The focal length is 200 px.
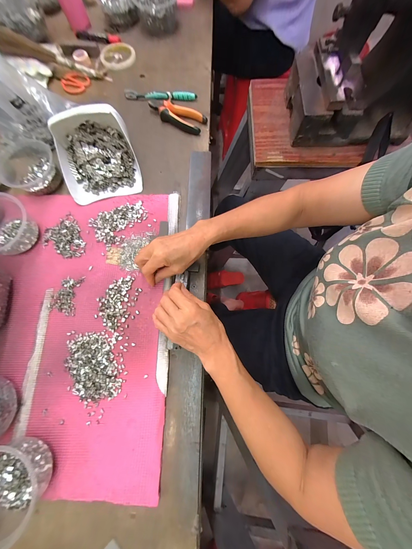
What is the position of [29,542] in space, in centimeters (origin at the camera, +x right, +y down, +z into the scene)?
(-25.6, 39.0, 28.4)

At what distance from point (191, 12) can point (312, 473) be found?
1.137 m

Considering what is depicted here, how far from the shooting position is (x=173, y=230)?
0.399m

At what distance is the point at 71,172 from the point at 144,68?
0.381m

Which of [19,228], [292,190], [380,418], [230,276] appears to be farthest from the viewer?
[230,276]

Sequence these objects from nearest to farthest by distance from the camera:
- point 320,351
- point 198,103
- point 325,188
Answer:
point 320,351 → point 325,188 → point 198,103

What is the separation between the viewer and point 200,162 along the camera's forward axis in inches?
17.35

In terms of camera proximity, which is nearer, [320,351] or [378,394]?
[378,394]

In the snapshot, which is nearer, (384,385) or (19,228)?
(384,385)

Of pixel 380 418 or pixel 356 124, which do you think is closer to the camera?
pixel 380 418

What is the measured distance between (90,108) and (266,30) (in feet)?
2.736

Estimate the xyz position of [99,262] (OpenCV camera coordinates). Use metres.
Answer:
(-0.209, -0.024, 0.385)

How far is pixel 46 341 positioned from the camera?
348 millimetres

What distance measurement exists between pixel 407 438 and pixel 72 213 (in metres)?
0.580

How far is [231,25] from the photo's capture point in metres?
0.723

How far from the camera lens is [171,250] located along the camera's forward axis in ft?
1.007

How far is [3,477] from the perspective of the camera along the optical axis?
276 mm

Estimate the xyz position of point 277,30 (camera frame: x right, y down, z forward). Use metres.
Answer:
(0.269, -0.916, 0.734)

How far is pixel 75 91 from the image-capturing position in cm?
52.9

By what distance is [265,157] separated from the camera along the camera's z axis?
0.500 m

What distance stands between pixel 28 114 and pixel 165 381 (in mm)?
582

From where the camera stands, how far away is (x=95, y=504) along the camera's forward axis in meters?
0.286

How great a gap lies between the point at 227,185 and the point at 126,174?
656 mm
